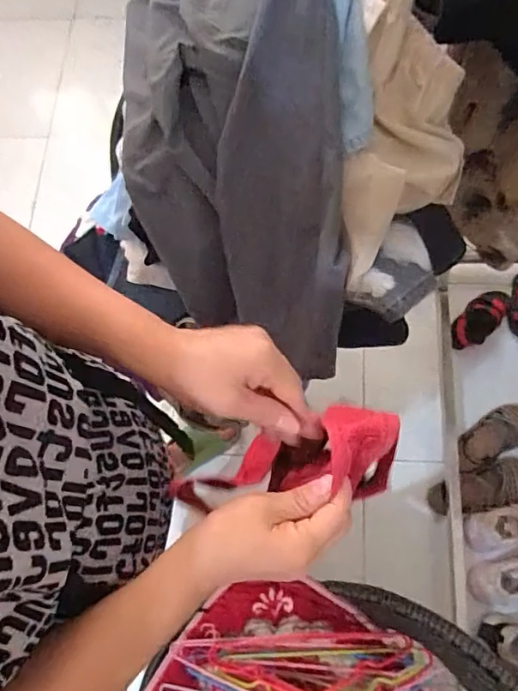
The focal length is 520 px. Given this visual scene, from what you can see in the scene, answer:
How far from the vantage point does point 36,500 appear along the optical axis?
283 millimetres

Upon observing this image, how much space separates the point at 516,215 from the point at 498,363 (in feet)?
1.404

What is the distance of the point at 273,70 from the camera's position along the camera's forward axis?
593 mm

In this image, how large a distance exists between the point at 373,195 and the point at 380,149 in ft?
0.165

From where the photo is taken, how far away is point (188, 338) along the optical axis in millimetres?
389

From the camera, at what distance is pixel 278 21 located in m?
0.617

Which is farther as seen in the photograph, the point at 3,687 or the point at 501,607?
the point at 501,607

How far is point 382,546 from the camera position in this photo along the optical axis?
1215 millimetres

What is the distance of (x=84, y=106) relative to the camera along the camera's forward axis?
200.7cm

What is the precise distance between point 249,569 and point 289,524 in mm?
41

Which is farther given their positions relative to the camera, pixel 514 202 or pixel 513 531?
pixel 513 531

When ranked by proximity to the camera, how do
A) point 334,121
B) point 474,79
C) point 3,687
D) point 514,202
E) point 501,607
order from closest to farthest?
point 3,687 < point 334,121 < point 474,79 < point 514,202 < point 501,607

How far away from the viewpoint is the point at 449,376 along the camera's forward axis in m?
1.303

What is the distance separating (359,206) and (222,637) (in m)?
0.645

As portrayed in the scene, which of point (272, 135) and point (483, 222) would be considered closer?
point (272, 135)

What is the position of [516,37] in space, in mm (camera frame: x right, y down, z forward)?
(366, -429, 754)

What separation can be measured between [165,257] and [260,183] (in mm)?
172

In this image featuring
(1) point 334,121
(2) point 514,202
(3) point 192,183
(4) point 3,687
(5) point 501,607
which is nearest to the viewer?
(4) point 3,687

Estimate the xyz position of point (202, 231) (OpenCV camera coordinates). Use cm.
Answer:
(-6.7, -13.9, 66.8)

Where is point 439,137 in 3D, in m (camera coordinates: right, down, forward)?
(0.214, -0.239, 0.621)

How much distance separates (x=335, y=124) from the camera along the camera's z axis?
1.870 feet

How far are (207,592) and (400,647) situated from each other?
19.84 inches

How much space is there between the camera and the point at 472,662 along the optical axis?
560 millimetres
